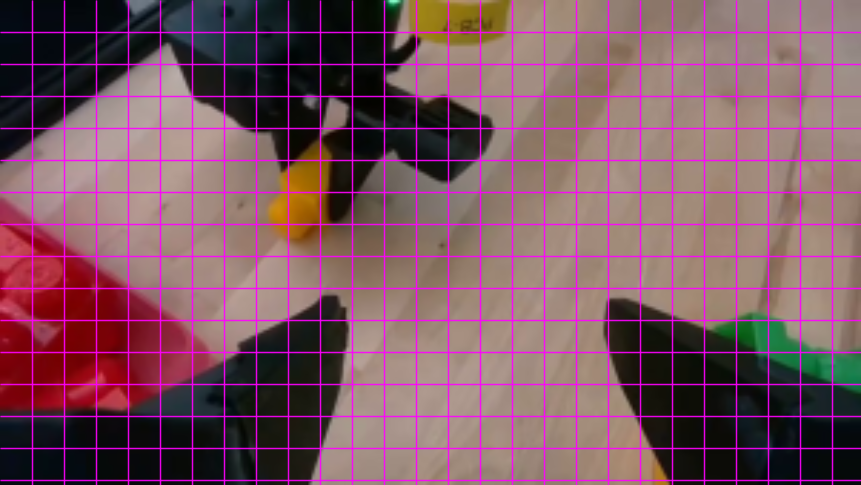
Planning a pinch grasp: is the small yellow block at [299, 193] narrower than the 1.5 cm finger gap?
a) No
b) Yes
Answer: a)
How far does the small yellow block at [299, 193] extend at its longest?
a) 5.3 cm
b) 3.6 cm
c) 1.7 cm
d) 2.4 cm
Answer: a)
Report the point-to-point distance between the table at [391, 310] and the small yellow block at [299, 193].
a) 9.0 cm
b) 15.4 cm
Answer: a)
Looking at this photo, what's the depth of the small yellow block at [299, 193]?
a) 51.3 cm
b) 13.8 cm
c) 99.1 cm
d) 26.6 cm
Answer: d)
